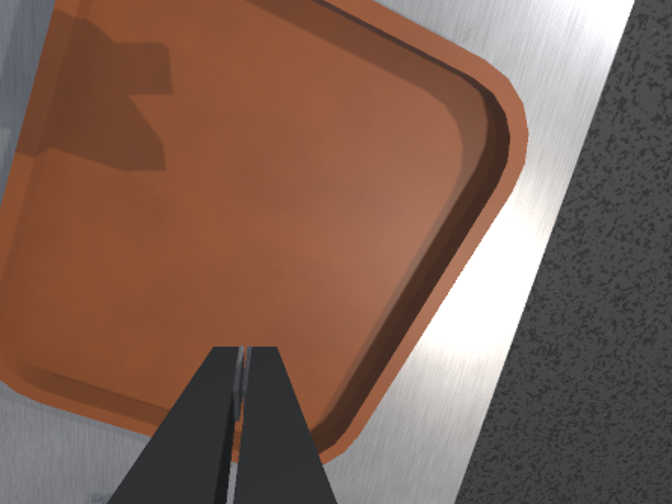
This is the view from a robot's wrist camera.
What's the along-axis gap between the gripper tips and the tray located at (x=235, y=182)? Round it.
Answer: about 9 cm
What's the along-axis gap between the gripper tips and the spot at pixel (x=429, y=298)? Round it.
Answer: about 8 cm
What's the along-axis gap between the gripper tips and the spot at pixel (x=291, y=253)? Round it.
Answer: about 9 cm
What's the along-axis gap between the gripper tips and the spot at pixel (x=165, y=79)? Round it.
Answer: about 9 cm
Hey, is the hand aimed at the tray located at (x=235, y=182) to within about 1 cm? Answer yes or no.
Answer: no
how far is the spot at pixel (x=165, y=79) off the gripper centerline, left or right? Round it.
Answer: left by 4 cm
